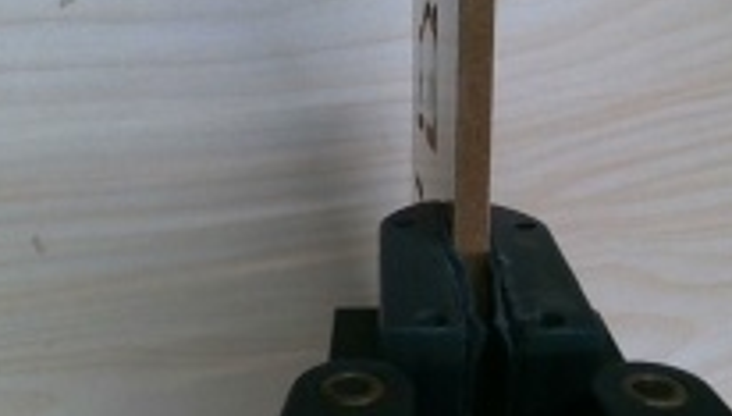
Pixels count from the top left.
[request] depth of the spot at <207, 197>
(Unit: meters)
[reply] 0.239 m
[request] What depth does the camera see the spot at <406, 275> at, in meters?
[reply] 0.091 m
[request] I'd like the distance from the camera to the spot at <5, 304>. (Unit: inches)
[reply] 8.7 in
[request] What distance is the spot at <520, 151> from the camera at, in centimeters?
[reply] 26.3 cm
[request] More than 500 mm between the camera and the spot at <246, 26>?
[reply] no
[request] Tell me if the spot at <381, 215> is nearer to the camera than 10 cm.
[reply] no
